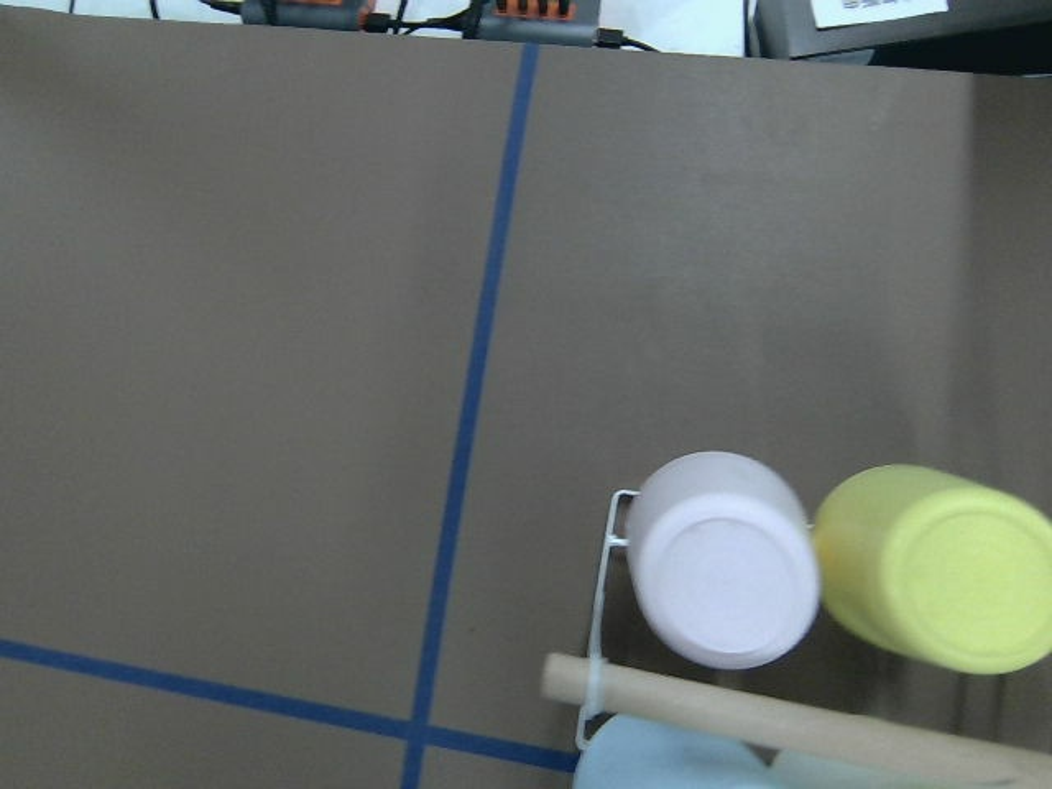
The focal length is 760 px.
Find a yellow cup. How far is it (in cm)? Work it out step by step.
Location: (932, 558)
Endpoints: (913, 655), (963, 478)
Apparent size = √((963 − 913)² + (655 − 478)²) = 184 px
Physical size ≈ 5.9 cm
Depth = focal length × physical size ÷ apparent size = 760 × 5.9 ÷ 184 = 24.4 cm
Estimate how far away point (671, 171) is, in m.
0.435
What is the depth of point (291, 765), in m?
0.405
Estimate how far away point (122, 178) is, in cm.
47.6
